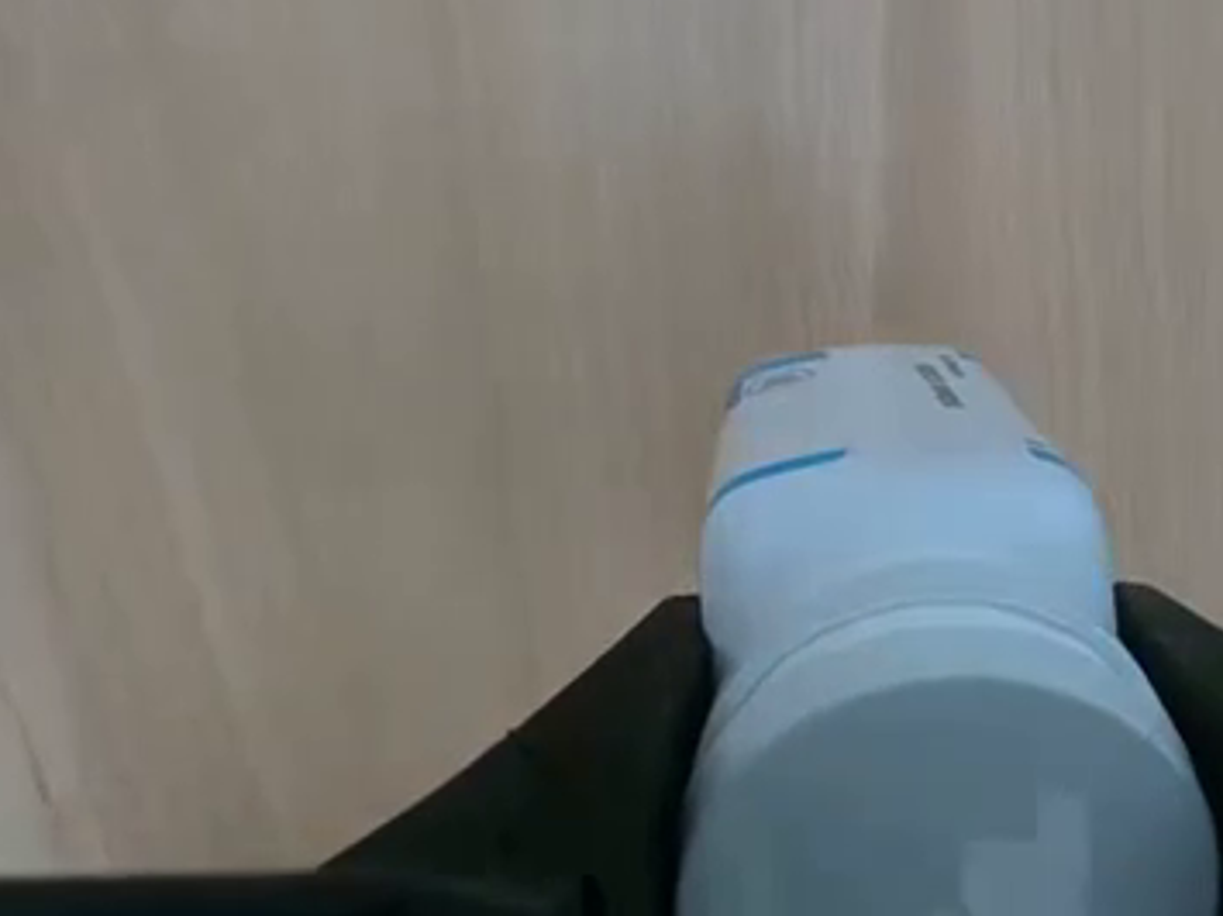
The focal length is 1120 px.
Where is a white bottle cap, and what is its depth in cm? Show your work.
Pixel: (949, 883)
Opposite edges: (690, 835), (1210, 835)
Apparent size = 1210 - 690 = 520 px
Physical size ≈ 3.5 cm
Depth = focal length * physical size / apparent size = 1120 * 3.5 / 520 = 7.5 cm
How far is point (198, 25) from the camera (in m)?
0.152
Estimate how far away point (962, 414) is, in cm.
10.9
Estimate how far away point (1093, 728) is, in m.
0.074
